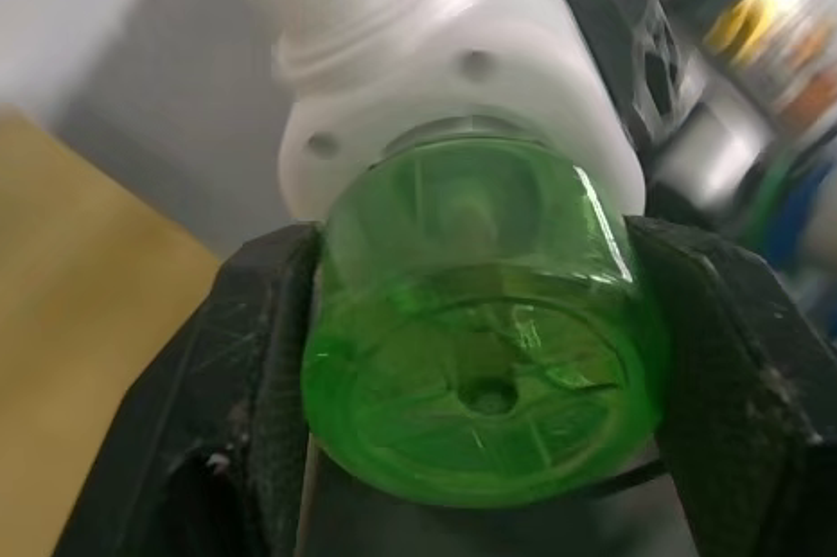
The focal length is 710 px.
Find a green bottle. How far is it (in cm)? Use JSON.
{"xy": [484, 360], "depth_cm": 7.9}
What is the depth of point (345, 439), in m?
0.085
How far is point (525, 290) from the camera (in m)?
0.075
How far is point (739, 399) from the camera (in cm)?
6.5
